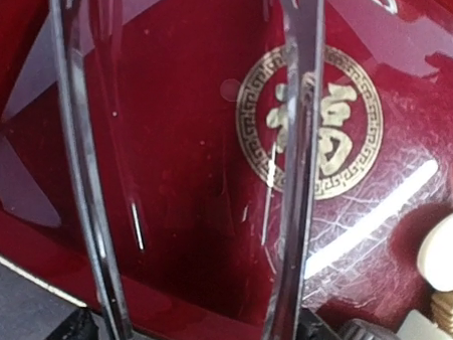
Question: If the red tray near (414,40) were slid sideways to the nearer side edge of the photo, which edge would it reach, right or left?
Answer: Right

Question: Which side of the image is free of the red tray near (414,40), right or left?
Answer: Left

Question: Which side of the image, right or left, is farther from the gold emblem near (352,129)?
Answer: Left

